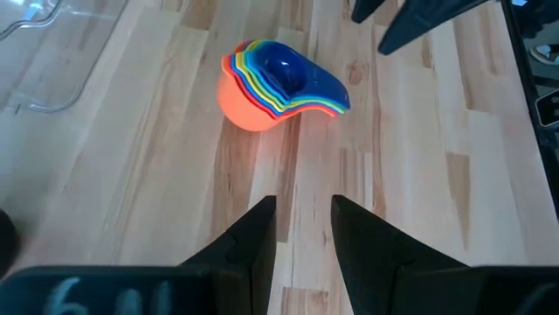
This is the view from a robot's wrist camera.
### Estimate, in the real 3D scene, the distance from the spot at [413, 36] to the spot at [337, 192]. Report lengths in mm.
164 mm

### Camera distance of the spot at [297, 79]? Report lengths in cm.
27.9 cm

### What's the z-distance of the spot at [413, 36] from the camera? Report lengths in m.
0.216 m

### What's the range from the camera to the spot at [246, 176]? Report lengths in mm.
301 mm

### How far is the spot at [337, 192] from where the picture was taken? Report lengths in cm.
30.8 cm

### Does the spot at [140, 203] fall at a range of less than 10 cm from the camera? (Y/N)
N

